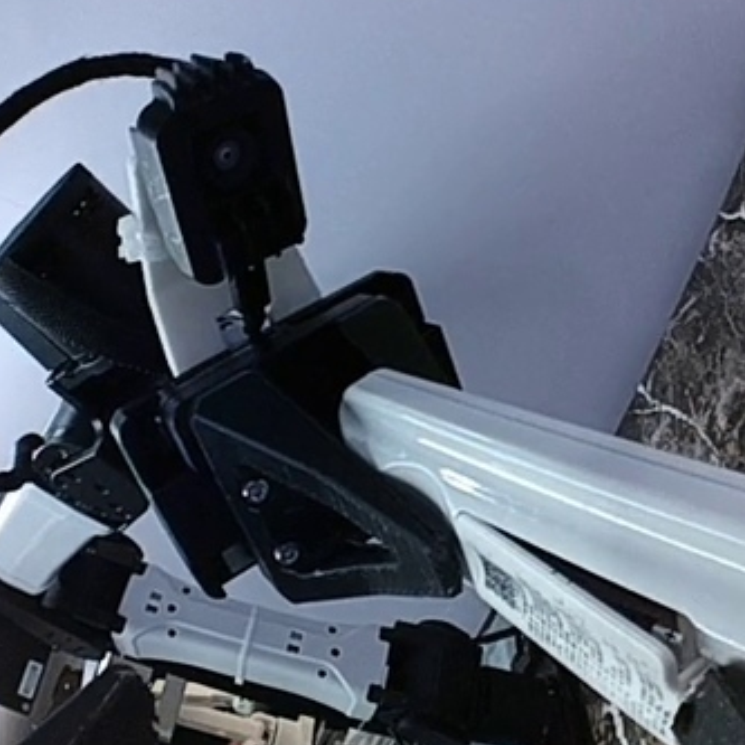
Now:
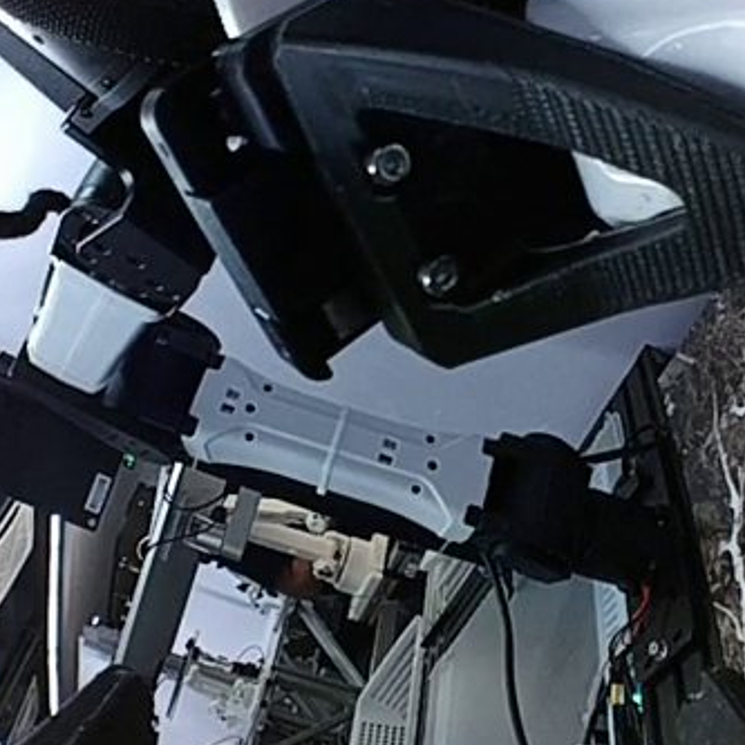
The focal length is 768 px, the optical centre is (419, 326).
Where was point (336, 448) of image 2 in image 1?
[249, 641]
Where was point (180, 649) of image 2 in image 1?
out of view
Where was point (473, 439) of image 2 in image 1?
[370, 628]
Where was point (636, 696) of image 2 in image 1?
out of view
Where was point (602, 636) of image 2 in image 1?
out of view
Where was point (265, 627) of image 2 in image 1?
out of view
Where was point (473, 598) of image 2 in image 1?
out of view
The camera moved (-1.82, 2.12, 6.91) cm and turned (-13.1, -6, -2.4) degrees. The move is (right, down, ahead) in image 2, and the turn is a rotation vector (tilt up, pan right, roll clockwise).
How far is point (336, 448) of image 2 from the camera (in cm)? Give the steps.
Same point in image 1: (249, 641)
Lens distortion: too large to triangulate
Estimated depth ≈ 47.3 cm
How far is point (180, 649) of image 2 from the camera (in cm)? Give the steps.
Same point in image 1: out of view, so can't triangulate
Estimated depth ≈ 325.3 cm
